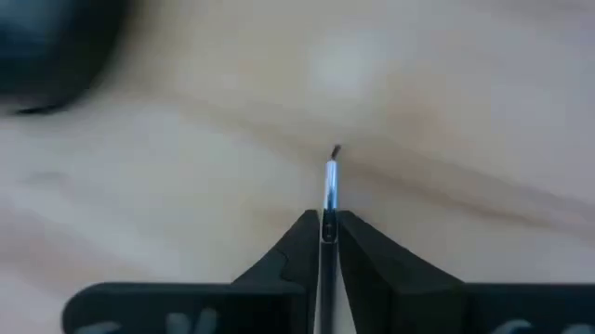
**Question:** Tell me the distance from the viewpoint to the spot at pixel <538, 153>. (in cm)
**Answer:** 10.3 cm

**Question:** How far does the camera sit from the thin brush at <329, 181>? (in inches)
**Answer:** 4.6 in

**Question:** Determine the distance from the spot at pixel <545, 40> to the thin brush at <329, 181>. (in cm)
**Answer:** 8.8 cm

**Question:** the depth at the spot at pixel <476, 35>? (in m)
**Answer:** 0.105 m

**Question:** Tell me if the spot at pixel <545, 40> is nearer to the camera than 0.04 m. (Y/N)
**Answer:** N

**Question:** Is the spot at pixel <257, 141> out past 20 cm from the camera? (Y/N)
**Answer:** N

